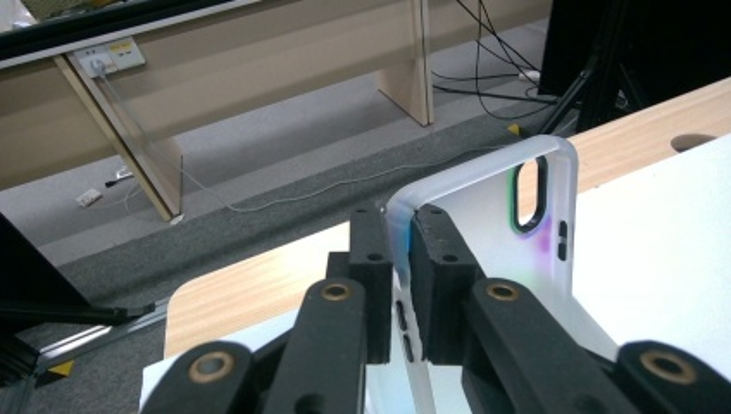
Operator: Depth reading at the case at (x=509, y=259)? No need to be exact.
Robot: 15 cm.
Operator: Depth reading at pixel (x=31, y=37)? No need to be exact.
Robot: 71 cm.
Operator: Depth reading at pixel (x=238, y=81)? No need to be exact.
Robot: 134 cm.
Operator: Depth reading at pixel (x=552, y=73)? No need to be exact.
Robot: 134 cm.
